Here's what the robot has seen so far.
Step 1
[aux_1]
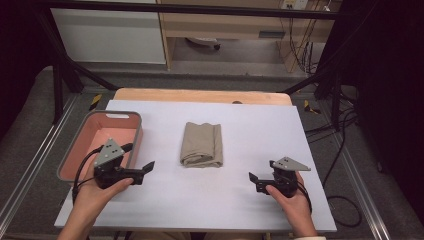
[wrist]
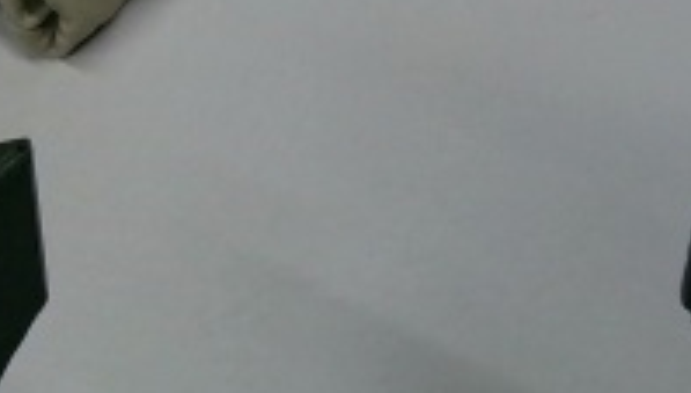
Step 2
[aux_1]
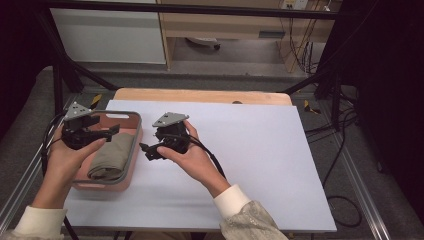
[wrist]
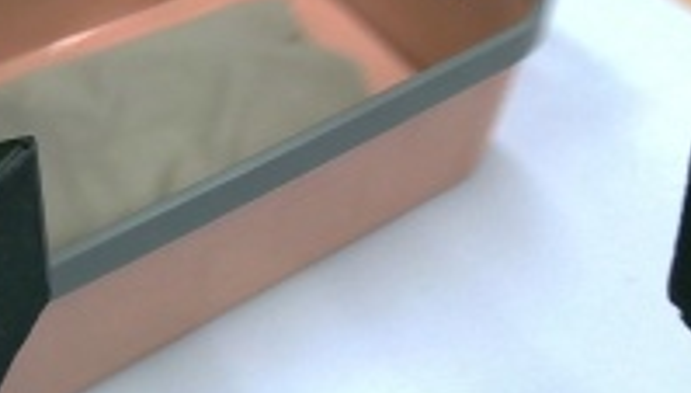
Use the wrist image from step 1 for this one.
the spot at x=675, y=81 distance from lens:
7.3 inches
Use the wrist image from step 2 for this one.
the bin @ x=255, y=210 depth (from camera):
9.2 inches
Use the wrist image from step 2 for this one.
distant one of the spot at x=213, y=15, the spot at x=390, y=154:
The spot at x=213, y=15
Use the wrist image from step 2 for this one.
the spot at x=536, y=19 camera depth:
10.0 inches
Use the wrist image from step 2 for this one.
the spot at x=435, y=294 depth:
11.5 inches
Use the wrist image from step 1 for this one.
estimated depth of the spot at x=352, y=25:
7.9 inches
